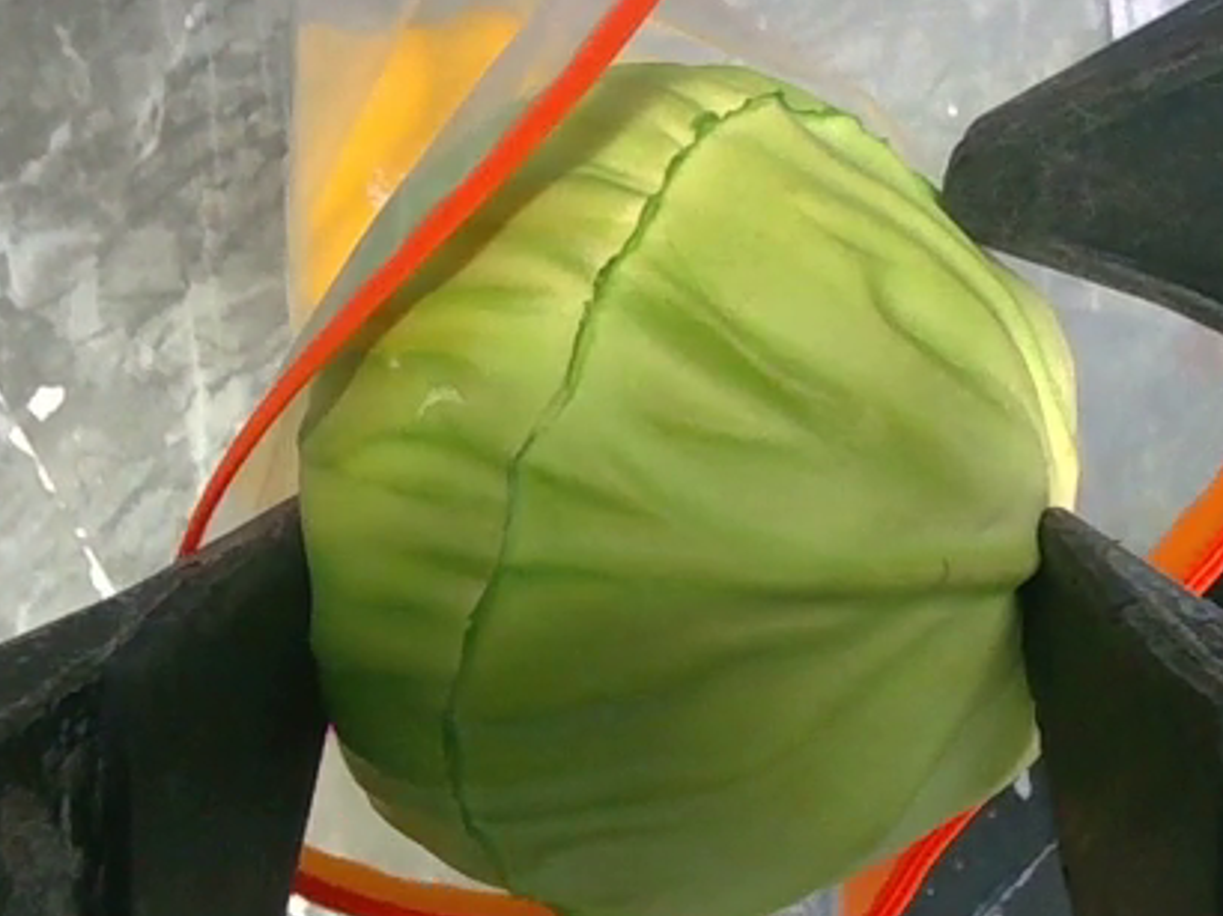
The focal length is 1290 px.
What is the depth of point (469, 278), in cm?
11.7
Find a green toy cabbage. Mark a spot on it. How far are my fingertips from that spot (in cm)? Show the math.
Where the fingertips would meet: at (686, 523), depth: about 14.9 cm
Green toy cabbage: at (693, 431), depth: about 11.2 cm
Forward = object depth - fingertip depth = 11.2 - 14.9 = -3.7 cm
Right of the fingertips: about 0.2 cm
Down from the fingertips: about -1.2 cm
Distance = sqrt(forward^2 + right^2 + down^2) = sqrt((-3.7)^2 + 0.2^2 + (-1.2)^2) = 3.9 cm
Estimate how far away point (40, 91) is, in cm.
31.5
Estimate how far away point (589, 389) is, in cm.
11.1
